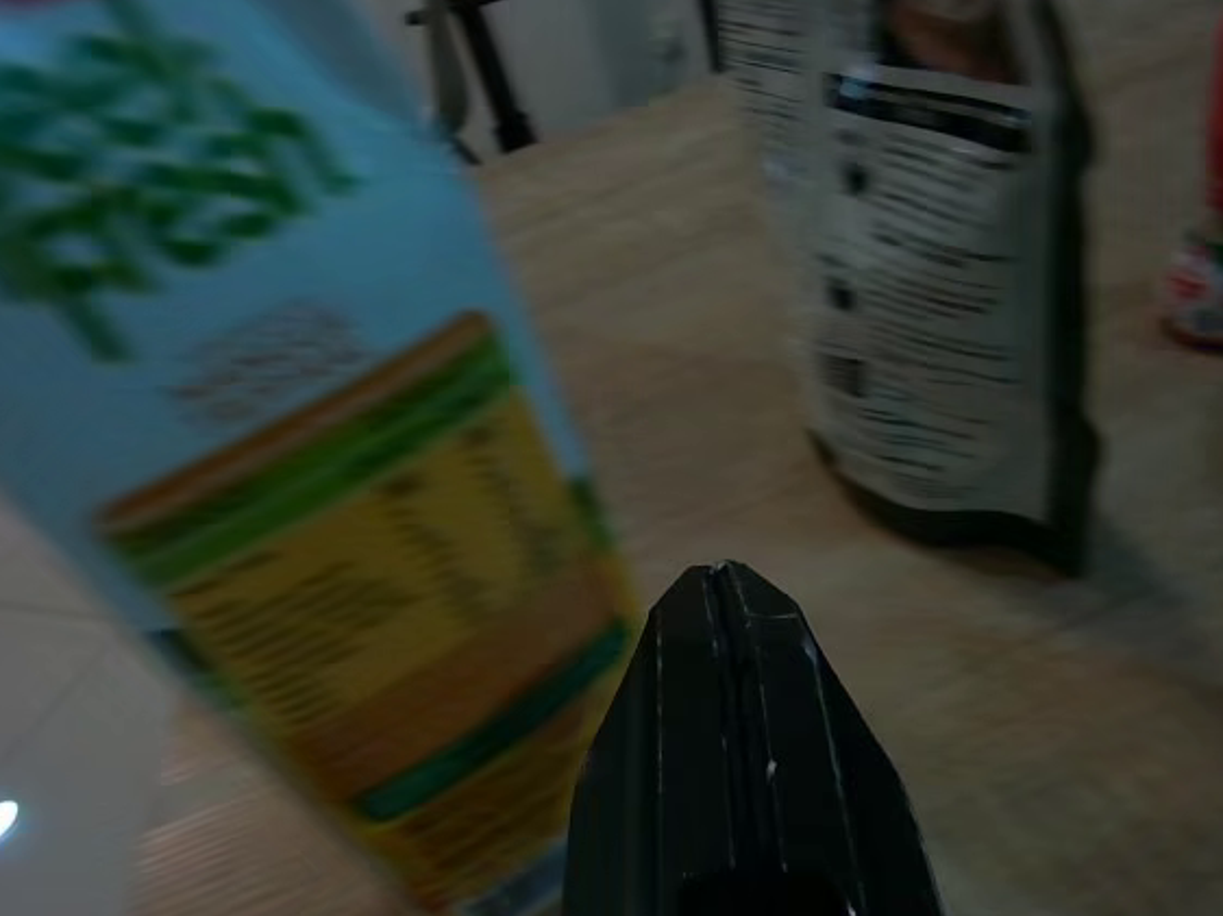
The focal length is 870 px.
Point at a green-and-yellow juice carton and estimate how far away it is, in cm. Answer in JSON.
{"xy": [279, 468], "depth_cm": 10.3}
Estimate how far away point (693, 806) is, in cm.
6.8
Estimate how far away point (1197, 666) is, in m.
0.201
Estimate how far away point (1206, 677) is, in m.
0.199
